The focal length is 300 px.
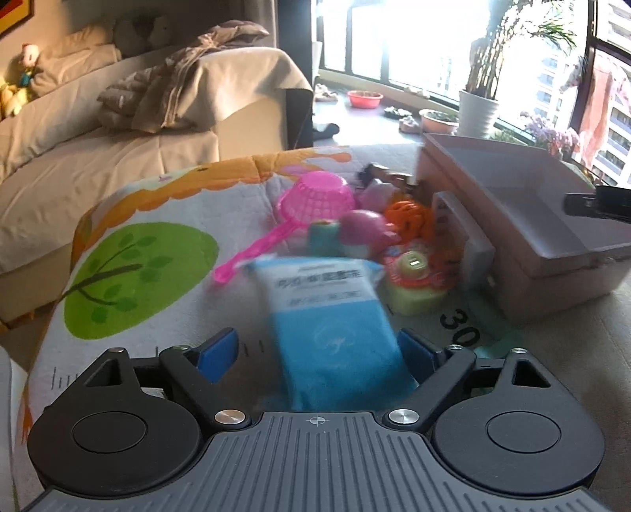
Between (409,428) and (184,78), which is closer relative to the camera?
(409,428)

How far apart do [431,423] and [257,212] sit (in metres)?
0.249

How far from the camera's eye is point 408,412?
0.062 metres

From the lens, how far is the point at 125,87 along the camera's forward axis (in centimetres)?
74.3

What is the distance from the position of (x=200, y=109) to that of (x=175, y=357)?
0.775 m

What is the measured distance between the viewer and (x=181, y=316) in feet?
0.619

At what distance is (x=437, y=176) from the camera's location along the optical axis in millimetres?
263

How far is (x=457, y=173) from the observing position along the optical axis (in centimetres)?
23.2

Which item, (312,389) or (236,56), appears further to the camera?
(236,56)

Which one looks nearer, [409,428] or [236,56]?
[409,428]

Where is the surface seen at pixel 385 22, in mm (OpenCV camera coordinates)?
(696, -2389, 2183)

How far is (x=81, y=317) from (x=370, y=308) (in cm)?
22.3

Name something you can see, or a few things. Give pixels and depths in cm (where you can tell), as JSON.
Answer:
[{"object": "grey slab", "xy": [465, 236], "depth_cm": 19.1}, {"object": "covered sofa", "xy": [118, 138], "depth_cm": 71.4}, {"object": "orange ball", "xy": [408, 215], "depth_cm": 24.1}, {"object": "pink box", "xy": [552, 252]}, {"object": "pink toy", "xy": [365, 230], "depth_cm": 21.3}, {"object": "yellow-green toy", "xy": [414, 284], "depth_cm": 18.9}]

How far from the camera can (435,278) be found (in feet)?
0.633

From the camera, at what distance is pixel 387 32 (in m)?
2.244

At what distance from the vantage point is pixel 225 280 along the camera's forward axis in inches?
8.40

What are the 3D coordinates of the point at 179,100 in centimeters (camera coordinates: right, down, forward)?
(-35.8, -42.2, 63.5)

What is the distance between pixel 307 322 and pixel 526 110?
1.909 metres
